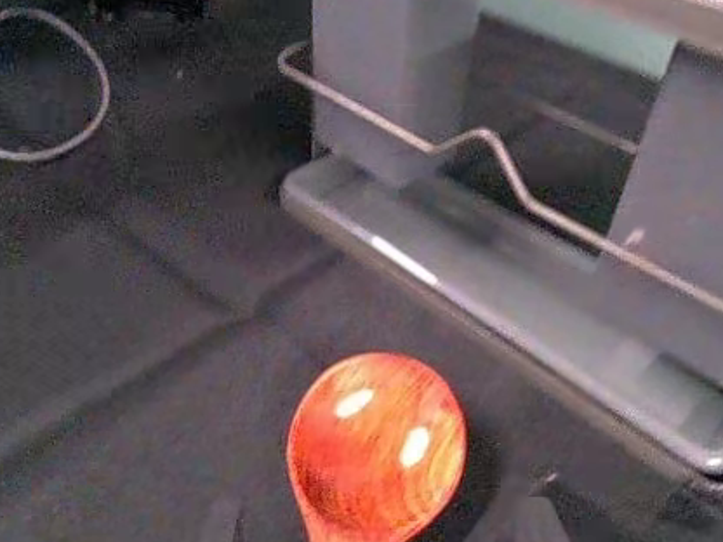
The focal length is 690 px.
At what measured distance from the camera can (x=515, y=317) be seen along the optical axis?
308 mm

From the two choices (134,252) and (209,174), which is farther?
(209,174)

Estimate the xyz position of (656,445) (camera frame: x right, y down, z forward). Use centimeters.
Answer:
(10.9, 6.5, 25.8)

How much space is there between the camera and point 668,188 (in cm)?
21.2

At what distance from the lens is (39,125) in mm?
408

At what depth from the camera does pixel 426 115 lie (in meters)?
0.294

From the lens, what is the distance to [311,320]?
1.013ft

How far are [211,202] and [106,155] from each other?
0.078 m

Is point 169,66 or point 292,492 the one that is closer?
point 292,492

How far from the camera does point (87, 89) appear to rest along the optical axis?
1.434 feet

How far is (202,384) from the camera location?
0.927ft

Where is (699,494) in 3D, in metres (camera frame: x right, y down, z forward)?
(0.122, 0.081, 0.251)

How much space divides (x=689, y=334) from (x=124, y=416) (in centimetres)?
21.2

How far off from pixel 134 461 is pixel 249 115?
0.240 metres

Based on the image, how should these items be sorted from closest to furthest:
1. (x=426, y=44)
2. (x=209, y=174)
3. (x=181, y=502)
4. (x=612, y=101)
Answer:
(x=181, y=502) → (x=426, y=44) → (x=209, y=174) → (x=612, y=101)

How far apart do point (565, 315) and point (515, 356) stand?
36mm

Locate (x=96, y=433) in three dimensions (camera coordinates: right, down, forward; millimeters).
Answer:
(-104, 64, 264)

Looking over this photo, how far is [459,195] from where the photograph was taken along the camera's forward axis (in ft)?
1.164

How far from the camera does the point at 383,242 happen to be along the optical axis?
0.323 metres

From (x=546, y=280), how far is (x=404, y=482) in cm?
13.1

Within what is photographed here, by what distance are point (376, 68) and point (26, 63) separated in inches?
11.87

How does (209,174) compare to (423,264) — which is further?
(209,174)

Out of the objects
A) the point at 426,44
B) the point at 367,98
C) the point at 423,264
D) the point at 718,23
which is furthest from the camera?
the point at 423,264
